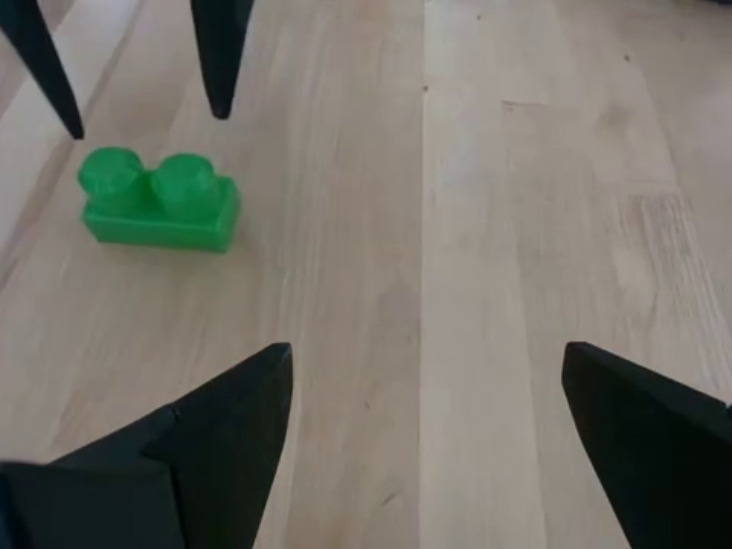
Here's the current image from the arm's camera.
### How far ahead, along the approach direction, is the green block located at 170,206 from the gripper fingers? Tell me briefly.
112mm along the approach axis.

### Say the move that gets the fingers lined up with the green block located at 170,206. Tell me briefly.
Move 101mm to the left and 10mm up to align with the green block located at 170,206.

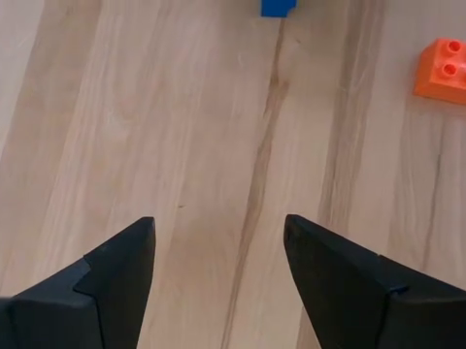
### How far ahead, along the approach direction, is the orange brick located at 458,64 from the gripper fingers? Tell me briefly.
113mm along the approach axis.

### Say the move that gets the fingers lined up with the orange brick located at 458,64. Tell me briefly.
Move 158mm to the right and 56mm up to align with the orange brick located at 458,64.

